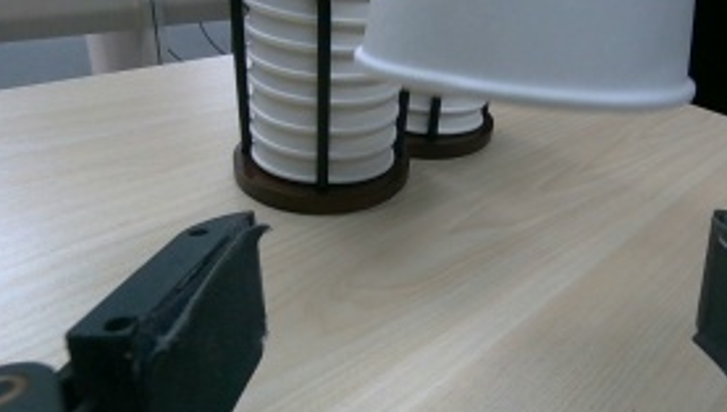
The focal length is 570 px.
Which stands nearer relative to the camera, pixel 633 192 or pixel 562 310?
pixel 562 310

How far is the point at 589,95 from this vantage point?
0.389 feet

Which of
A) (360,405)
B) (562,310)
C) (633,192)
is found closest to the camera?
(360,405)

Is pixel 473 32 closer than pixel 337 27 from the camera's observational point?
Yes

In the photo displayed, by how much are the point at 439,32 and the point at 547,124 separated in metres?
0.342

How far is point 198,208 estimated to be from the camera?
0.317m

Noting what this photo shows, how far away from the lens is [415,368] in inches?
8.79

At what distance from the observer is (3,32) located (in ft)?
4.788

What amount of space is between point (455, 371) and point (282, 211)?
0.138 m

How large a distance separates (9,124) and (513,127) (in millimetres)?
341

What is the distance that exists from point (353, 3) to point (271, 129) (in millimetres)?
81

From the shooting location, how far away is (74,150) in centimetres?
36.5

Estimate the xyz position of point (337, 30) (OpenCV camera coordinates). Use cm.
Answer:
(-1.2, -8.3, 27.3)

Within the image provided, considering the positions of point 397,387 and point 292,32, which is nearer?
point 397,387

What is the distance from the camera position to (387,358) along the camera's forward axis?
22.9 centimetres

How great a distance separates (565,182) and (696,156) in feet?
0.431

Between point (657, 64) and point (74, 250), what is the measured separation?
0.853 feet

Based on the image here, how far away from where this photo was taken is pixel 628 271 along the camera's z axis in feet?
0.921

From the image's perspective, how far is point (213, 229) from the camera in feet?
0.303

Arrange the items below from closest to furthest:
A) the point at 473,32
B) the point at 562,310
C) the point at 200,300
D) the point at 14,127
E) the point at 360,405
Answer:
1. the point at 200,300
2. the point at 473,32
3. the point at 360,405
4. the point at 562,310
5. the point at 14,127

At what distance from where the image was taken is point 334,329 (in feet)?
0.792

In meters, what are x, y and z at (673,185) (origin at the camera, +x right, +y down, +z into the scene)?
(0.210, -0.014, 0.363)

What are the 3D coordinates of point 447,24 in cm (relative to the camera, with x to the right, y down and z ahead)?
(1.9, -4.1, 12.6)
